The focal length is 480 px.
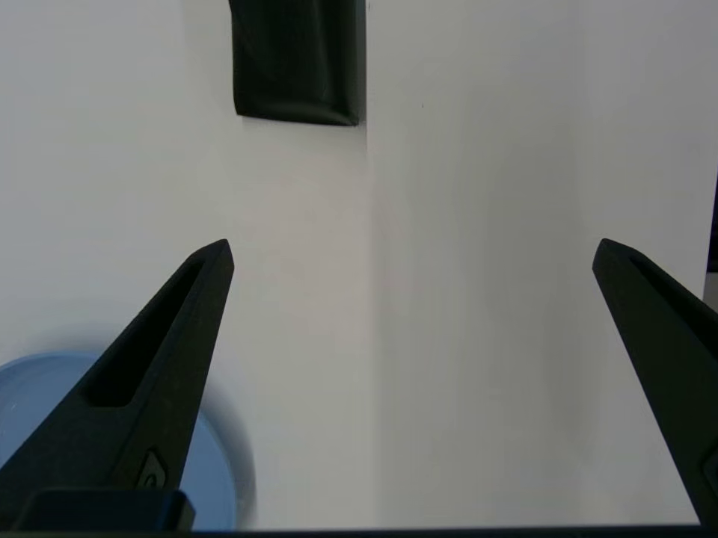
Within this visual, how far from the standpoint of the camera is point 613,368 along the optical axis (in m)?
0.290

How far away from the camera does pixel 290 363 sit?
12.50 inches

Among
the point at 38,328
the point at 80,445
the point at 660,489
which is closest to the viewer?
the point at 80,445

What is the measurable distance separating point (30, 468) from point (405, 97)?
0.257 metres

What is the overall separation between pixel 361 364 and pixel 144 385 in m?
0.241

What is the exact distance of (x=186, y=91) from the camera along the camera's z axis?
11.56 inches

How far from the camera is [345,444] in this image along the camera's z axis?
323 millimetres

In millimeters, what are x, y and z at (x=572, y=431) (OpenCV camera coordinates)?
(138, 105, 301)

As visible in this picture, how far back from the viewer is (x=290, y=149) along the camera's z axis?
292 mm

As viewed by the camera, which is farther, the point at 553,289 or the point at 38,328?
the point at 38,328

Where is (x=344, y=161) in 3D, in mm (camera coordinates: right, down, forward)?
(-8, -64, 289)

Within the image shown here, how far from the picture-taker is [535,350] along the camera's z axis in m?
0.295

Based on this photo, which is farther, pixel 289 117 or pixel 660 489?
pixel 660 489

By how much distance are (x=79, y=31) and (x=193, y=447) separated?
272 millimetres

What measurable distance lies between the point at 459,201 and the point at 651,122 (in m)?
0.115

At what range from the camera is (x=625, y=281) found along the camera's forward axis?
10.3 centimetres

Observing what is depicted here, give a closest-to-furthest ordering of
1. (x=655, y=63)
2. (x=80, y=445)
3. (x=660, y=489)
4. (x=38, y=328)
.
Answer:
(x=80, y=445)
(x=655, y=63)
(x=660, y=489)
(x=38, y=328)

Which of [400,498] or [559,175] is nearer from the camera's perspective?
[559,175]

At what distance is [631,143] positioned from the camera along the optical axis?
26.5cm

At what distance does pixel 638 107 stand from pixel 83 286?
14.12 inches

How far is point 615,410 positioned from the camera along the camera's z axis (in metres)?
0.294

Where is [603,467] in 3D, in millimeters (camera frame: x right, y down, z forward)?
(159, 129, 303)

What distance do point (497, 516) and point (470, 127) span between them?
25.5 cm
